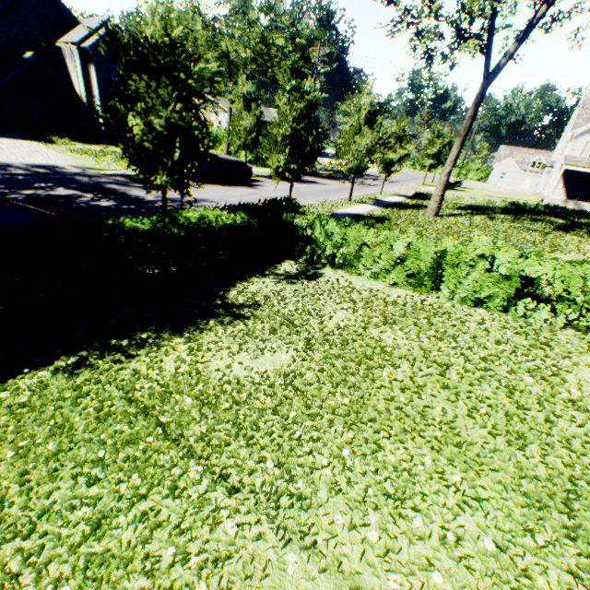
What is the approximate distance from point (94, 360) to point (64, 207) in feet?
36.2

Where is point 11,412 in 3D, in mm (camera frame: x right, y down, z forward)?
(-3881, 1609, 4039)

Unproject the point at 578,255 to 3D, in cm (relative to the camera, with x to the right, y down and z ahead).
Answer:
(1216, -168, 1266)

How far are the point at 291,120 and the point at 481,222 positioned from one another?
1302cm

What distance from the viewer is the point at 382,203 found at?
23.8 m

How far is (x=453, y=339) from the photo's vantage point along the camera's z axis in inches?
241

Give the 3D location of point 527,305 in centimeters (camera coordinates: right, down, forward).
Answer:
(548, 25, 695)

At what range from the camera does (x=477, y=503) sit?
3.11m

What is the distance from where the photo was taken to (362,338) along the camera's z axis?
6.00 m

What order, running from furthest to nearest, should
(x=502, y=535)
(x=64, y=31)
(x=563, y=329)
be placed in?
1. (x=64, y=31)
2. (x=563, y=329)
3. (x=502, y=535)

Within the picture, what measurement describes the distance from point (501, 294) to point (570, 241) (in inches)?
467

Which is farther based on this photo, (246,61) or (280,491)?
(246,61)

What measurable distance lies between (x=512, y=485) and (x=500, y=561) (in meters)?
0.94

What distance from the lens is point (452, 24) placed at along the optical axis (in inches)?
591

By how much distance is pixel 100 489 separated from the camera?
10.2ft

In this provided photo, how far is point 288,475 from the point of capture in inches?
133

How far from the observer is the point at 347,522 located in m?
2.93

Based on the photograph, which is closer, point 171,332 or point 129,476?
point 129,476

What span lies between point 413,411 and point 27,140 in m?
31.6

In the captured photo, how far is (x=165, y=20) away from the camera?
742 centimetres

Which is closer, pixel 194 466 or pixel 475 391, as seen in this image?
pixel 194 466

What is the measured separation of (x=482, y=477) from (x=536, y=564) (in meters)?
0.82

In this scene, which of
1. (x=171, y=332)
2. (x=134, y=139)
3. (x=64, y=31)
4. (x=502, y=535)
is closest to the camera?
(x=502, y=535)
